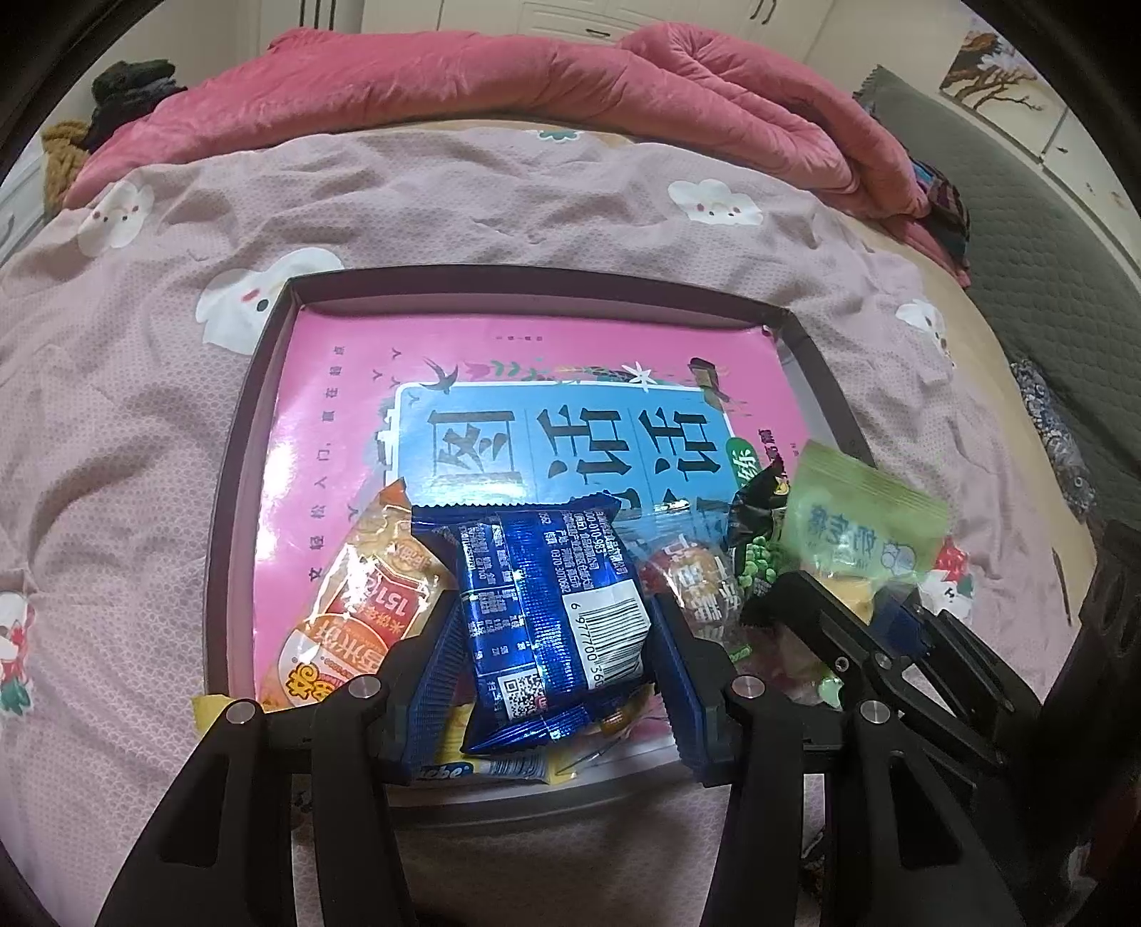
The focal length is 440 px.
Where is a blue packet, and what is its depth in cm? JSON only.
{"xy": [556, 616], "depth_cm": 11.1}
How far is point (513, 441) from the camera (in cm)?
18.8
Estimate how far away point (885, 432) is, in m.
0.236
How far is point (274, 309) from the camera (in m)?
0.158
